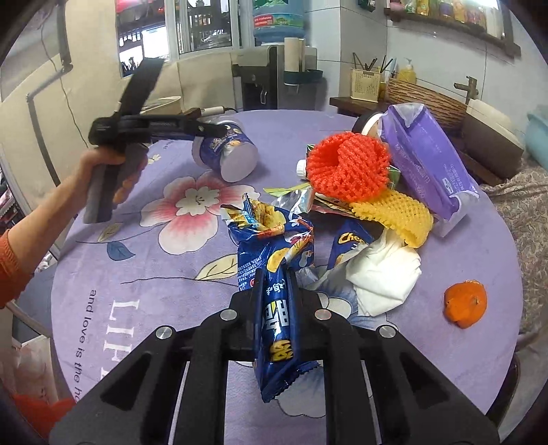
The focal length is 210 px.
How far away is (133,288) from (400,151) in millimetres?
319

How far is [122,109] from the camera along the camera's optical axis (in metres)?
0.163

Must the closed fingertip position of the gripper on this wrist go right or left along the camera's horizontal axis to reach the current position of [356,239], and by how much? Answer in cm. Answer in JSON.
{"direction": "right", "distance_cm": 6.1}

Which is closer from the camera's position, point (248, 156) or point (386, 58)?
point (248, 156)

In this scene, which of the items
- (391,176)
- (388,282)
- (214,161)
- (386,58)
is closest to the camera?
(388,282)

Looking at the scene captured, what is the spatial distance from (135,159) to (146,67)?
0.113 metres

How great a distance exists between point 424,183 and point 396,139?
0.188ft

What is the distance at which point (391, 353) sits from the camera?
0.174ft

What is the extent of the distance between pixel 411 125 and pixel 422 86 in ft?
3.241

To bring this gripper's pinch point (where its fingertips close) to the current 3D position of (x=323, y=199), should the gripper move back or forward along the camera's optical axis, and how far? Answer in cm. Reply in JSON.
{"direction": "forward", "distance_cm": 5.4}

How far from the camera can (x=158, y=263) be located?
0.646 feet

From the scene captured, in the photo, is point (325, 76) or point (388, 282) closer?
point (388, 282)

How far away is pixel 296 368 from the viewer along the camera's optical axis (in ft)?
0.261

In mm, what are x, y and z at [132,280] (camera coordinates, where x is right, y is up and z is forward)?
(-150, -62, 180)

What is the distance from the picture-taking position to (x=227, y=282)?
0.181m

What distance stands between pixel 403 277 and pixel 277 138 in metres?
0.331

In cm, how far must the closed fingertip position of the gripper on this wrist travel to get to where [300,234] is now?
3.3

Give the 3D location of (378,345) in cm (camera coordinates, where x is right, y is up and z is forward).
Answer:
(3.8, -4.5, 6.0)

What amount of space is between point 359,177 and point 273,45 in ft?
2.952

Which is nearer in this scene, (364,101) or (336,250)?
(336,250)

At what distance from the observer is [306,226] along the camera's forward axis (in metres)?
0.135

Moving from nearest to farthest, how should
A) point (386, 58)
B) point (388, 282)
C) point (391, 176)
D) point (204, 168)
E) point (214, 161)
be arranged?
point (388, 282) < point (391, 176) < point (214, 161) < point (204, 168) < point (386, 58)

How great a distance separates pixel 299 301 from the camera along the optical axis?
9.1 centimetres

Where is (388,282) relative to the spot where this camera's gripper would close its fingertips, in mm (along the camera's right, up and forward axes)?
(90, -12, 15)

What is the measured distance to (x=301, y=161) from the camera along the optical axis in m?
0.277

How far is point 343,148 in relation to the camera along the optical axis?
17.9cm

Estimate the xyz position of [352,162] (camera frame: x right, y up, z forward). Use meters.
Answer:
(0.069, 0.052, 0.171)
